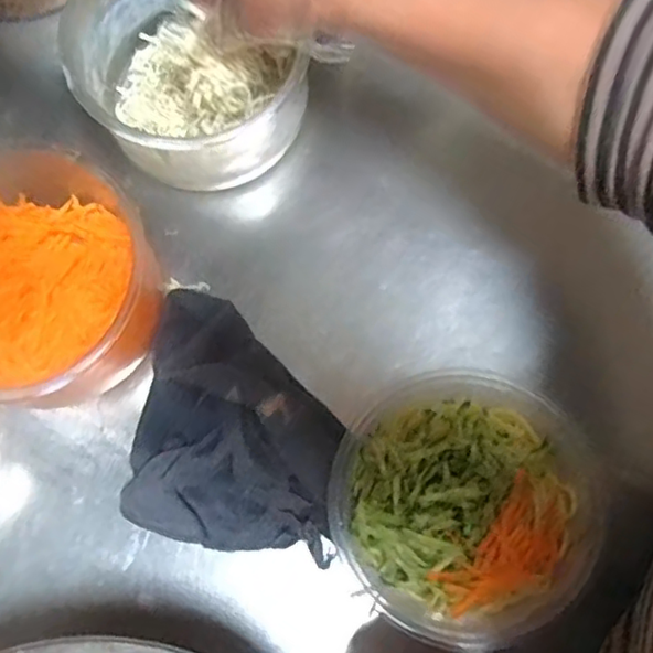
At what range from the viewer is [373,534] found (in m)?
0.42

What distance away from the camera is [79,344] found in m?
0.49

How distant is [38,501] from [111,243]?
201 mm

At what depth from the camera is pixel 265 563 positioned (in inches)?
19.05

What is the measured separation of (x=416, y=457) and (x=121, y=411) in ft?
0.76

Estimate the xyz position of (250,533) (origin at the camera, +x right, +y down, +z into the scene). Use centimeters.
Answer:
(-5.2, 14.3, 46.7)

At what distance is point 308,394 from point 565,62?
10.83 inches

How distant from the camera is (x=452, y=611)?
0.42 meters

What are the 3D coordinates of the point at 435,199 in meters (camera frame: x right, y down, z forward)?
(0.087, -0.101, 0.556)

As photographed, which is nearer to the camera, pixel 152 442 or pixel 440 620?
pixel 440 620

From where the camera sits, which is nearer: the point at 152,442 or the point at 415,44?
the point at 415,44

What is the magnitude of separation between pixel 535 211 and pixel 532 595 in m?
0.30

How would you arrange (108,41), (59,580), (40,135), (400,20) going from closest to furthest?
(400,20), (59,580), (108,41), (40,135)

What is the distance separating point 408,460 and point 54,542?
0.27 m

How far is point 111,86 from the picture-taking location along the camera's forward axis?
1.878ft

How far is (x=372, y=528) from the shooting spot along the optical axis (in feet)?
1.39

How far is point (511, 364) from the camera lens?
518 millimetres

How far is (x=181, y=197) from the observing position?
57.0 centimetres

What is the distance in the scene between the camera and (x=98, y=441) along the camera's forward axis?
1.665ft

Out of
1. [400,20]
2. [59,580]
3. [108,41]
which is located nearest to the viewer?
[400,20]

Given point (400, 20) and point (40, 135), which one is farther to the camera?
point (40, 135)

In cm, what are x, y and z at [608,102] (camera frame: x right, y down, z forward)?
(14.2, -11.3, 35.6)
